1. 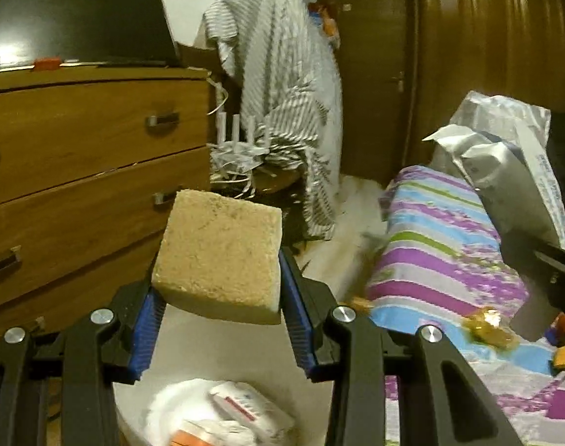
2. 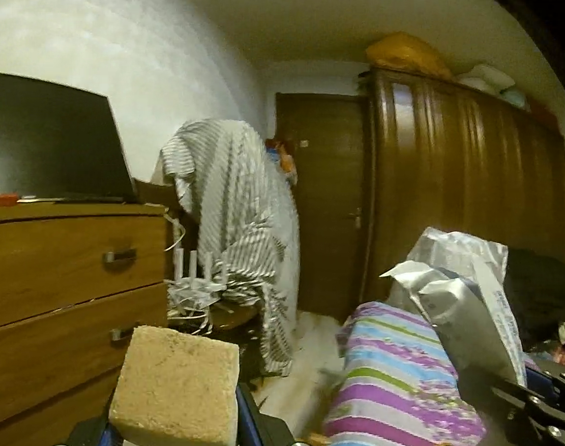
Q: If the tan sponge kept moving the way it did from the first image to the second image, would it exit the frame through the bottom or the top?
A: the bottom
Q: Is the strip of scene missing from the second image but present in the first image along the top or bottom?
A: bottom
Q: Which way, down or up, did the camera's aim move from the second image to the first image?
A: down
